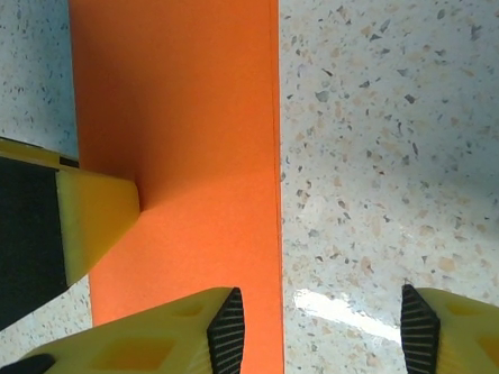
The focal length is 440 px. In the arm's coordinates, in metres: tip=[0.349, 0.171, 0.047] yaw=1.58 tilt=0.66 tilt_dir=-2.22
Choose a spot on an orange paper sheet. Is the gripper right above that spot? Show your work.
Orange paper sheet: at (173, 7)
Where the gripper would land: (393, 257)
Gap right in the image ≈ -0.083 m
Gap up in the image ≈ 0.081 m
Image right, in the arm's axes = (cos(yaw), sin(yaw)) = (cos(1.58), sin(1.58)) = (-0.009, 1.000)
Image up, in the arm's axes = (-sin(yaw), cos(yaw)) = (-1.000, -0.009)
Move = gap right · image right + gap up · image up = -0.083 · (-0.009, 1.000) + 0.081 · (-1.000, -0.009) = (-0.080, -0.084) m
New position = tip + move = (0.349, 0.171) + (-0.080, -0.084) = (0.269, 0.087) m
Length of the move = √((-0.080)² + (-0.084)²) = 0.116 m
Lined up (within 0.02 m)? 0.116 ≥ 0.02, so no
